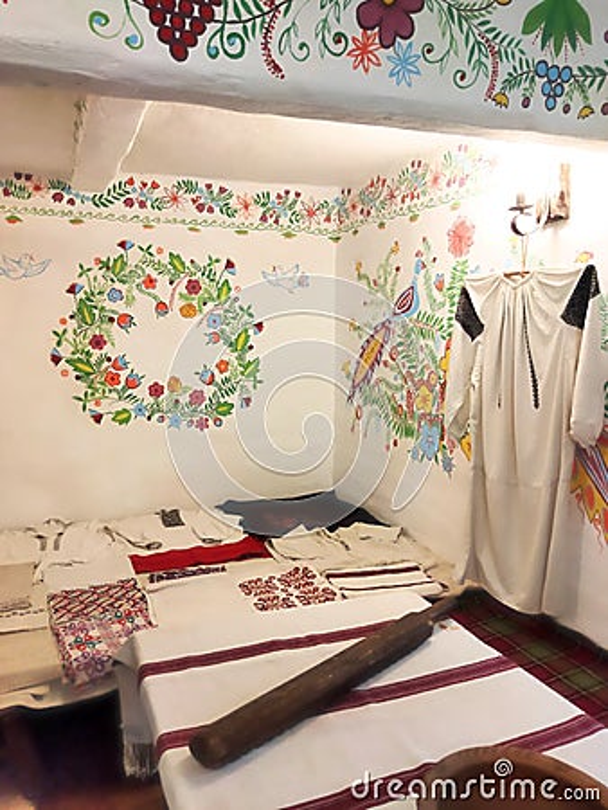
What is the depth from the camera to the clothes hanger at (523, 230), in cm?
234.8
